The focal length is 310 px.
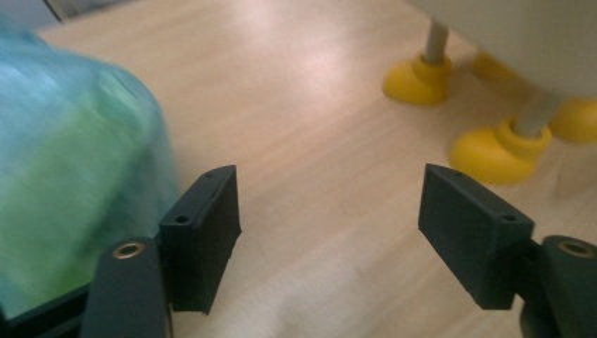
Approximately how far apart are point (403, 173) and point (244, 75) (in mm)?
162

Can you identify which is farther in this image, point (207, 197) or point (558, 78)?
point (558, 78)

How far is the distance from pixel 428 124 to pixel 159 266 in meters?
0.201

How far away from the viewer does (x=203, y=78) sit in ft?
0.890

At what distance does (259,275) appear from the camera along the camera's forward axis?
159 mm

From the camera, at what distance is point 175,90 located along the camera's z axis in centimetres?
26.3

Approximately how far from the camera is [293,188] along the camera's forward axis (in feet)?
0.627

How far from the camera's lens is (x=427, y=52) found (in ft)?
0.682

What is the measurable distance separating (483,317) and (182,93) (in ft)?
0.841

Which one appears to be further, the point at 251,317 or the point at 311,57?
the point at 311,57

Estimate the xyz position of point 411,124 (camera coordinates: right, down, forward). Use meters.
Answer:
(0.080, -0.031, 0.216)

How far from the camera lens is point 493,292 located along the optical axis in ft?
0.238

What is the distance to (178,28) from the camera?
0.333 meters

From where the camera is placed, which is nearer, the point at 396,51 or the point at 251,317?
the point at 251,317

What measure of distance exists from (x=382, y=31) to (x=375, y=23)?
18mm

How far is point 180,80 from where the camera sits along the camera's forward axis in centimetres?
27.1

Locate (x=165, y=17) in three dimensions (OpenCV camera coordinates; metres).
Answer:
(-0.156, -0.176, 0.353)

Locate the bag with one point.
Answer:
(69, 183)
